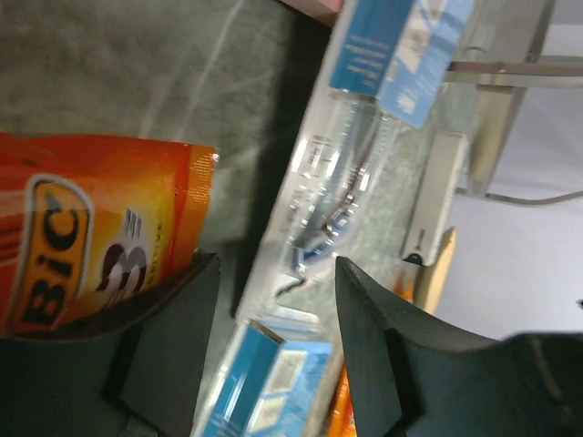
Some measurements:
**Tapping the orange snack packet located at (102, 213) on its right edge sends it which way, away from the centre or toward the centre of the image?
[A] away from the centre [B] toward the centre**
[A]

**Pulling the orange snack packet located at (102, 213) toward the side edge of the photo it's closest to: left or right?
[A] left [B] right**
[A]

